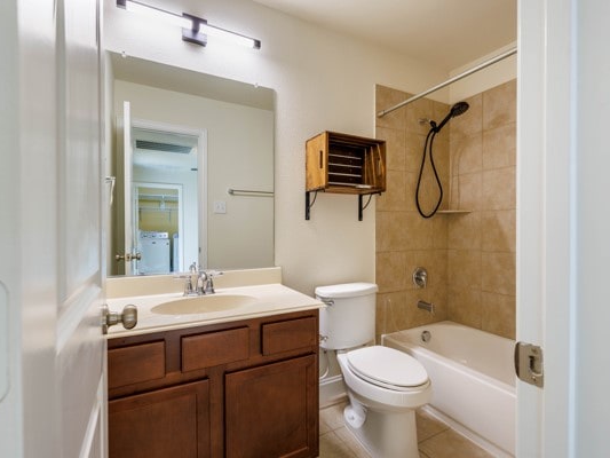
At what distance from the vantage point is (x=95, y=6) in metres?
0.62

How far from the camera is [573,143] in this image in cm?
43

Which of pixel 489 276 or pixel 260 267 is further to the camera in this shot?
pixel 489 276

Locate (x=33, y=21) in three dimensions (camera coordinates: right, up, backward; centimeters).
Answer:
(-23, 18, -26)

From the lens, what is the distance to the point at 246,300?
61.5 inches

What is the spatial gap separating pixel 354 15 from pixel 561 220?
1.95 metres

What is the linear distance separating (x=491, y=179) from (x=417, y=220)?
0.62m

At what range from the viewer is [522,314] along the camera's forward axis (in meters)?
0.52

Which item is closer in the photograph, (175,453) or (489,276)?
(175,453)

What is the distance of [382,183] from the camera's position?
6.47 ft

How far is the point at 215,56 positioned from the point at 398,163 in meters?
1.44

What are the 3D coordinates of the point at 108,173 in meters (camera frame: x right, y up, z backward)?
(-0.94, 0.26, -1.46)

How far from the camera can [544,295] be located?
0.48 m

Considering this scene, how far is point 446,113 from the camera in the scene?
253 centimetres

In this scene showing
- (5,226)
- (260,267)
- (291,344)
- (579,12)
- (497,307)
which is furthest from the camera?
(497,307)

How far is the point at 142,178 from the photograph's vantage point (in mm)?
1546

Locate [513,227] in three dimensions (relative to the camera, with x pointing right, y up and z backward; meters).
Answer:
(1.48, 0.01, -2.10)

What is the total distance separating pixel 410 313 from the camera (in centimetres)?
236

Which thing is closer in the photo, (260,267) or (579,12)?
(579,12)

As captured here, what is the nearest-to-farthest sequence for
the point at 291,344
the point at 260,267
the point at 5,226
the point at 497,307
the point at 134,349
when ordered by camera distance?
the point at 5,226 → the point at 134,349 → the point at 291,344 → the point at 260,267 → the point at 497,307

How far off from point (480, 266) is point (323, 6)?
213cm

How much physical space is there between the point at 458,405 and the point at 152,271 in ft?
6.16

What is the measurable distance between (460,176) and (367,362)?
1760 mm
